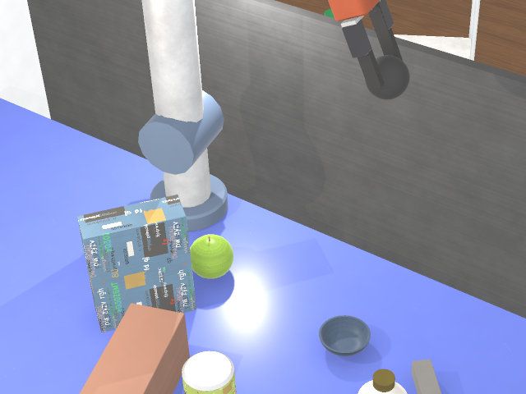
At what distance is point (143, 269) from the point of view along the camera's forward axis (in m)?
1.62

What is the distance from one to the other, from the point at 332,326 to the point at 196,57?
48.9 cm

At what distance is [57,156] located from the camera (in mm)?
2059

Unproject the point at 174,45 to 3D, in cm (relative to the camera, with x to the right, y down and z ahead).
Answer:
(-14.1, -24.1, 165.5)

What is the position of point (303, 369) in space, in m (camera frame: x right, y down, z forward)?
(0.063, 0.266, 1.599)

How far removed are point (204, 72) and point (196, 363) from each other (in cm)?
78.3

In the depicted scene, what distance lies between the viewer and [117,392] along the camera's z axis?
1.45 metres

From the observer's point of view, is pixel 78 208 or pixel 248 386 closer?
pixel 248 386

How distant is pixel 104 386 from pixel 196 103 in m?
0.52

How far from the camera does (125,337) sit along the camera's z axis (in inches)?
60.20

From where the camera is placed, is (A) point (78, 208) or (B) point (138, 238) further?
(A) point (78, 208)

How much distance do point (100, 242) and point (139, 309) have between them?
118mm

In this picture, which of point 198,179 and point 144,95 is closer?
point 198,179

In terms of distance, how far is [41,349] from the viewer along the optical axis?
1654mm

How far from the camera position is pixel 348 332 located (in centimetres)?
165.0

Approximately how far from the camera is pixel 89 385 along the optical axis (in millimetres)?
1460

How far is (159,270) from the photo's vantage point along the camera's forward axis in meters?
1.63

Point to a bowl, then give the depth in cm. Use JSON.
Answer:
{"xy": [344, 335], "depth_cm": 164.6}
